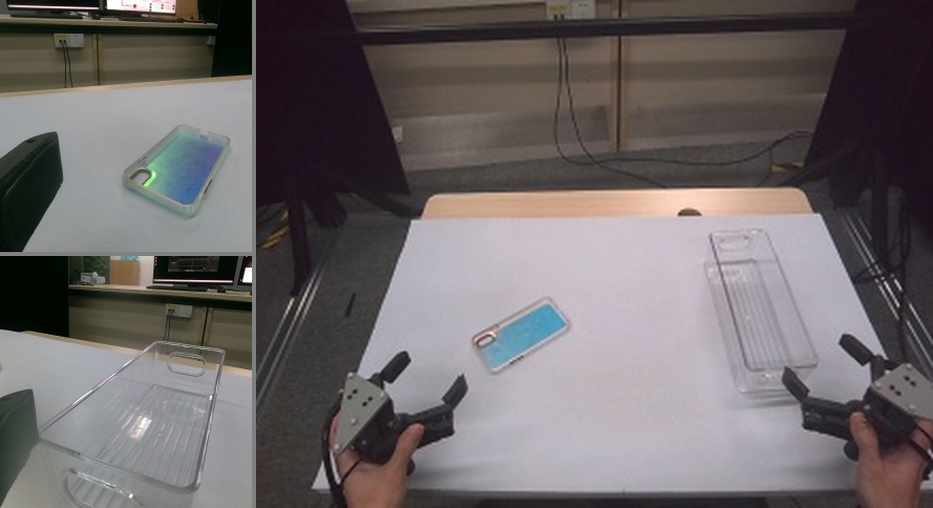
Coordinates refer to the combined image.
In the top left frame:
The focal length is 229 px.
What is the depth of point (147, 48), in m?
1.641
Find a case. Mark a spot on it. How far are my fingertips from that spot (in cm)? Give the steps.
Where the fingertips would meet: at (164, 141), depth ≈ 11.4 cm
Case: at (180, 170), depth ≈ 24.7 cm
Ahead = object depth − fingertip depth = 24.7 − 11.4 = 13.3 cm
Right of the fingertips ≈ 2.8 cm
Down from the fingertips ≈ 4.1 cm
Total distance = √(ahead² + right² + down²) = √(13.3² + 2.8² + 4.1²) = 14.2 cm
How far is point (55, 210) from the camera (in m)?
0.193
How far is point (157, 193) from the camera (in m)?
0.208
